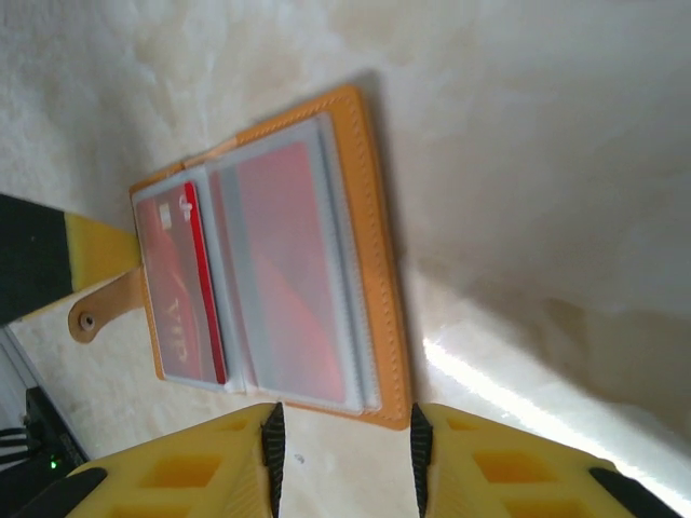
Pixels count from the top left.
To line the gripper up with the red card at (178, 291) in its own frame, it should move 8 cm left and 2 cm down.
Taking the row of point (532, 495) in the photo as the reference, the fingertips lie above it.
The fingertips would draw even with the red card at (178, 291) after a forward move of 10 cm.
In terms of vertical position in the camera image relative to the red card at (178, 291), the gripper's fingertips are further down.
